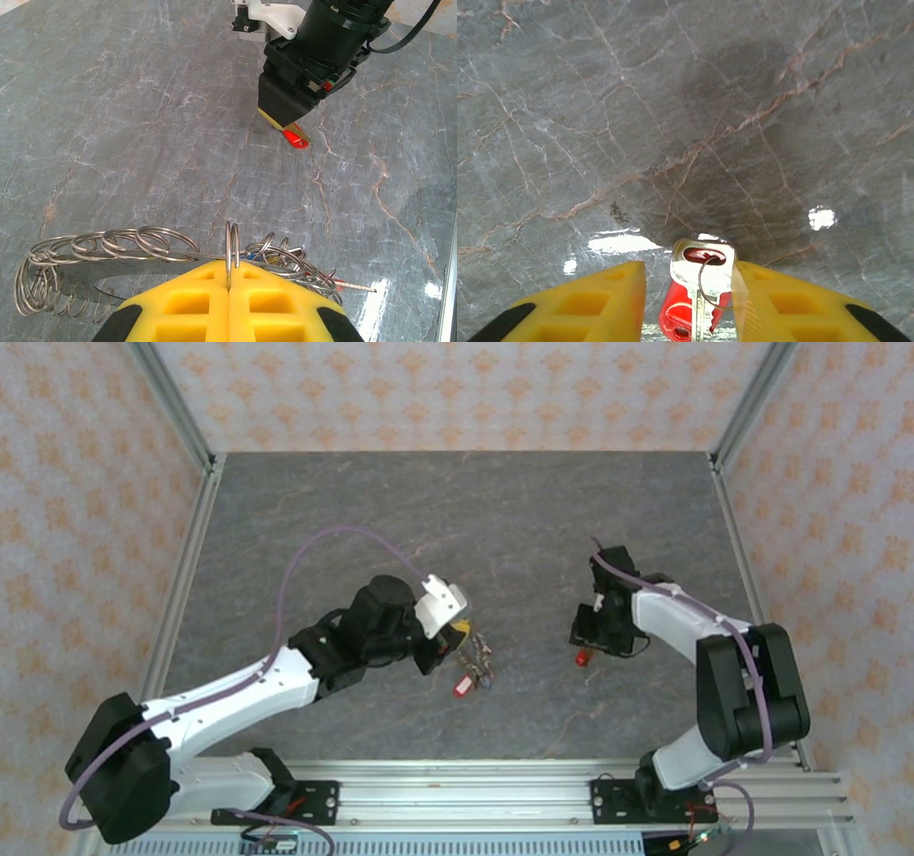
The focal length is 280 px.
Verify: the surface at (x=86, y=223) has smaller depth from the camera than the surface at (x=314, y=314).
no
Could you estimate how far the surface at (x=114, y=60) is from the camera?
16.0 inches
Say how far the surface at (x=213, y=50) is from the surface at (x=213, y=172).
8.6 inches
